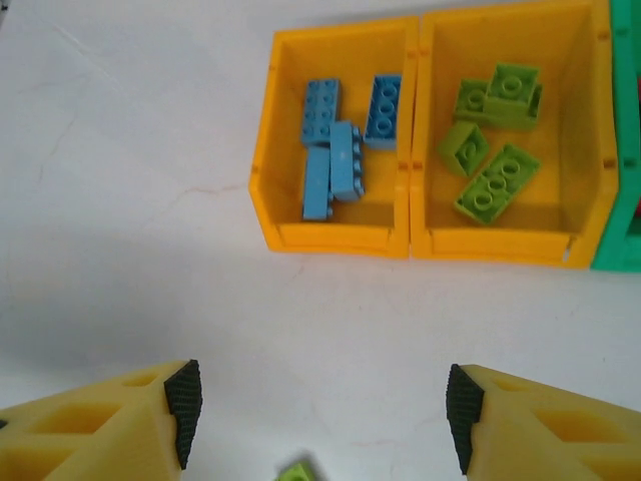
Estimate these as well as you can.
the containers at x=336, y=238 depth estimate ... 32 centimetres.
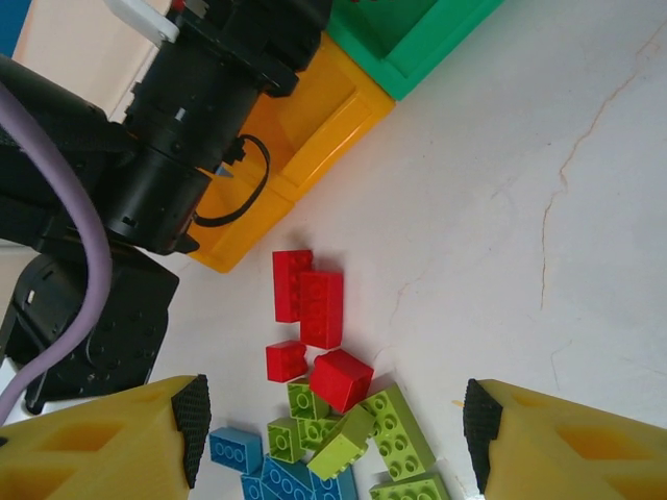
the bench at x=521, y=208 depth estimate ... 27 centimetres.
